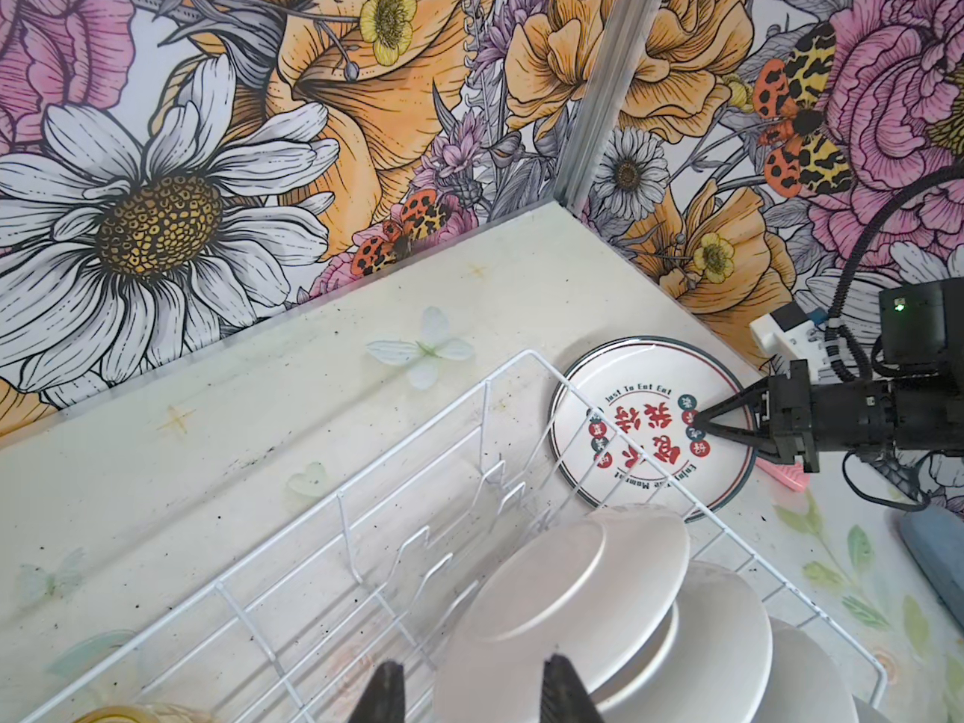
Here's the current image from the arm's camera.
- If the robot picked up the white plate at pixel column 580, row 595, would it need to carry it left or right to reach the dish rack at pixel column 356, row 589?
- Left
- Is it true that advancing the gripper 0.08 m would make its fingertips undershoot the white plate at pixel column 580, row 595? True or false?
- True
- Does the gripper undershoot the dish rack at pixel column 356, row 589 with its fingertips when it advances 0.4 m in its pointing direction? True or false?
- False
